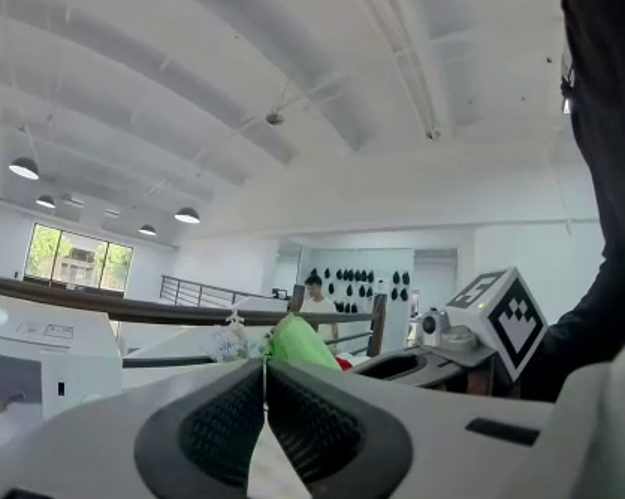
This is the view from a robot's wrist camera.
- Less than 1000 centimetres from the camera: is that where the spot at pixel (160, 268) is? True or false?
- true
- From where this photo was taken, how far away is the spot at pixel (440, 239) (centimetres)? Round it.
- Estimated at 409 centimetres.
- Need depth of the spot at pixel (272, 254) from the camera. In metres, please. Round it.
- Roughly 4.63 metres from the viewpoint.
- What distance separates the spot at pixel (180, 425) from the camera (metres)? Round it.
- About 0.05 metres from the camera.
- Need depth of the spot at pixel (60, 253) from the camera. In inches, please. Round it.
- The camera is 135 inches from the spot at pixel (60, 253).
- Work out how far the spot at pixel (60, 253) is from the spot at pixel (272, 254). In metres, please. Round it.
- It's about 5.39 metres.
